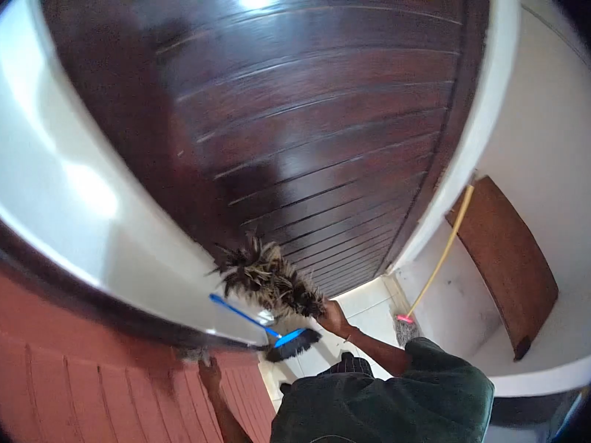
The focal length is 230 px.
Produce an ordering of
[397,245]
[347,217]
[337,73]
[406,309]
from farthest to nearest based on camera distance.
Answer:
[406,309], [397,245], [347,217], [337,73]

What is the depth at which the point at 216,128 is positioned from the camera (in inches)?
12.90

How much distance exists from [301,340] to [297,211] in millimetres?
1188

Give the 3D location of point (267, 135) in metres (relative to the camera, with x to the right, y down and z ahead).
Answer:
(-0.049, -0.152, 0.377)

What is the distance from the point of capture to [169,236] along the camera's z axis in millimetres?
457

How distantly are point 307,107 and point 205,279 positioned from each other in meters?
0.602

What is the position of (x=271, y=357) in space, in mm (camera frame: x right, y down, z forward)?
(-159, 985, 1430)

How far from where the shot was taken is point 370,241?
38.10 inches

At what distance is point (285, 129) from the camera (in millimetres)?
382

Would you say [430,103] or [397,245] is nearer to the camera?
[430,103]

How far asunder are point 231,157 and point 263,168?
7.2 cm

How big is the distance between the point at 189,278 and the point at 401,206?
0.788 m

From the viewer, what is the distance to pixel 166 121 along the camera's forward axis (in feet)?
0.939

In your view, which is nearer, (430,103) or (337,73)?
(337,73)

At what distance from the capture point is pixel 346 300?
5.653 feet

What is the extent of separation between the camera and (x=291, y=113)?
0.359 meters

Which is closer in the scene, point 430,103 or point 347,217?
point 430,103

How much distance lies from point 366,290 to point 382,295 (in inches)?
5.37

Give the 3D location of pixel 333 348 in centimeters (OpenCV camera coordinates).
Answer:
(27.6, 88.9, 140.4)

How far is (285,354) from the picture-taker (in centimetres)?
141.6

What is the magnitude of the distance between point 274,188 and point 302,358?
139.6cm

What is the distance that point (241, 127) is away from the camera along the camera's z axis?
0.343 metres

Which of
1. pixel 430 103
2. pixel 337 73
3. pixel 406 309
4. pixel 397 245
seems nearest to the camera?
pixel 337 73
